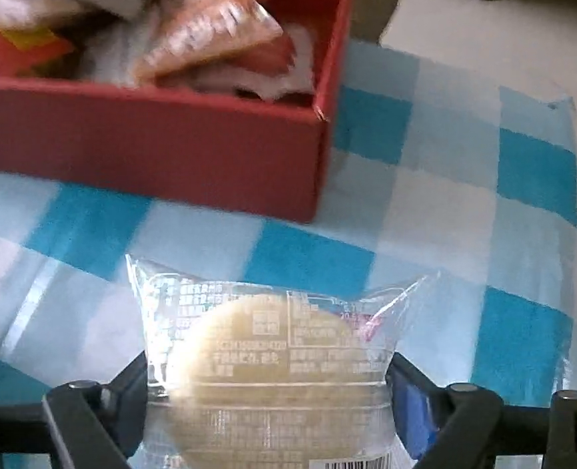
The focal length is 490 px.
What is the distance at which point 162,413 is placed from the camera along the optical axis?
0.355 feet

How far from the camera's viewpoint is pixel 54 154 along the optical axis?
0.219 meters

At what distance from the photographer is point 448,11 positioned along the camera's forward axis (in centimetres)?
76.3

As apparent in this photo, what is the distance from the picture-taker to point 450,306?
0.684 feet

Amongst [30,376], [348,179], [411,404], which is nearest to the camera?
[411,404]

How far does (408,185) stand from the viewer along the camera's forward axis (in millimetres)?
242

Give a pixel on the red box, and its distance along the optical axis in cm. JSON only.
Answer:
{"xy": [106, 141], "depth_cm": 20.7}

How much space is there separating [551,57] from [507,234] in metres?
0.667

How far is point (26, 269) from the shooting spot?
8.20 inches

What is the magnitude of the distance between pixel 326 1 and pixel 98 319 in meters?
0.264

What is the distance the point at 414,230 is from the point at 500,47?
64.8cm

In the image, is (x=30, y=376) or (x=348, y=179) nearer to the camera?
(x=30, y=376)

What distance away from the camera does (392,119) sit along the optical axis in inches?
10.53

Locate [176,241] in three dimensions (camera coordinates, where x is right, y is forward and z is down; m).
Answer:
(-0.050, 0.220, 0.003)

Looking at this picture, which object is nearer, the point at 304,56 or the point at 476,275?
the point at 476,275

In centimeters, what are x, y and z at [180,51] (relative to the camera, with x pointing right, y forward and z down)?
(-5.6, 24.5, -9.7)

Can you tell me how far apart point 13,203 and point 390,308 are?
19.8cm

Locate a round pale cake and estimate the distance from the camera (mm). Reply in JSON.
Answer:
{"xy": [265, 374], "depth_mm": 112}

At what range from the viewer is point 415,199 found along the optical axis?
0.780ft
